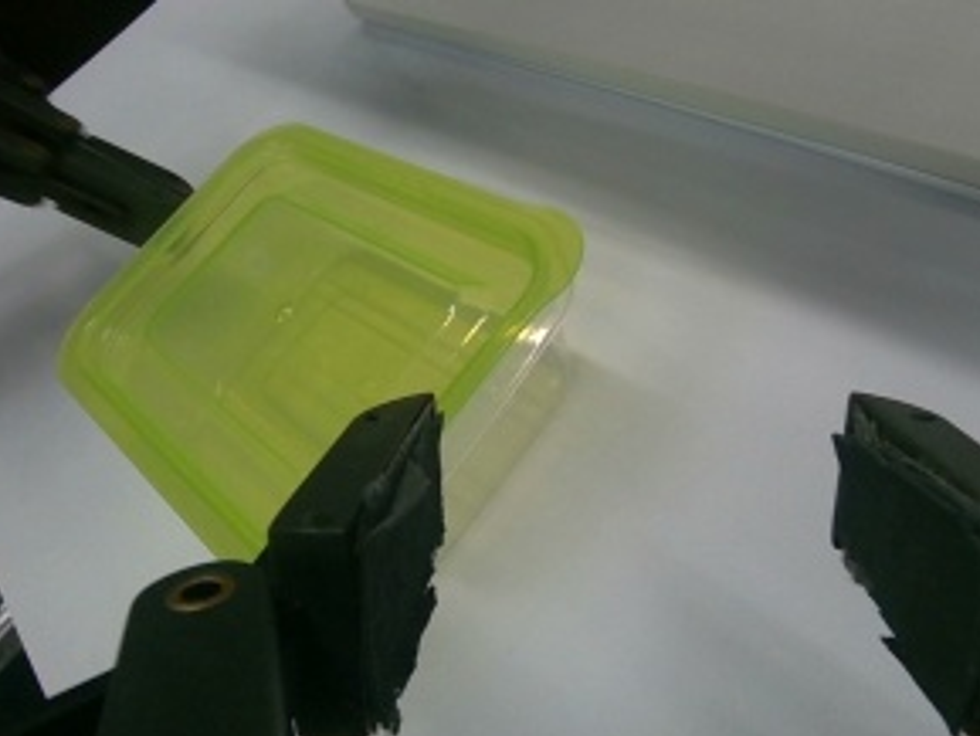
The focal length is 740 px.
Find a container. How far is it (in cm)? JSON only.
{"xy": [347, 283], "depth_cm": 24.2}
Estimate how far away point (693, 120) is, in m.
0.25
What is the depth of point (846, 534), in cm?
10.4
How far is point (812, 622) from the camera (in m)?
0.17
